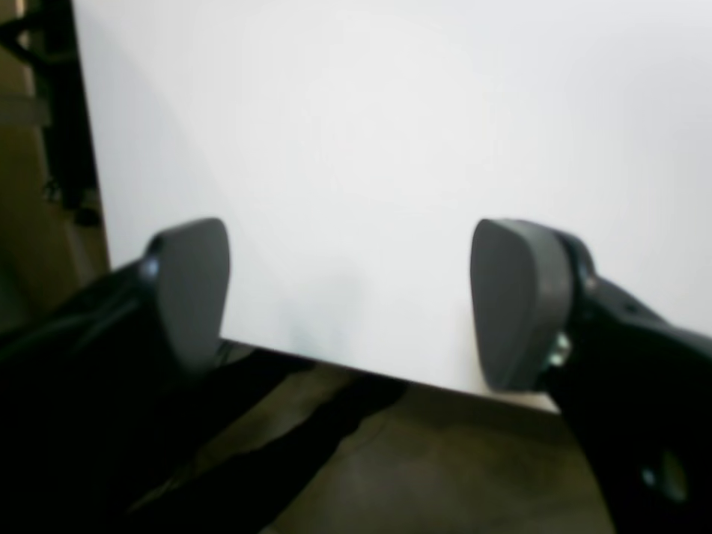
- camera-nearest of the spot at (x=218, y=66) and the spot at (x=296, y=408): The spot at (x=218, y=66).
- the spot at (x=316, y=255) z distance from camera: 0.214 meters.
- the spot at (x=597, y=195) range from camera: 0.148 meters.
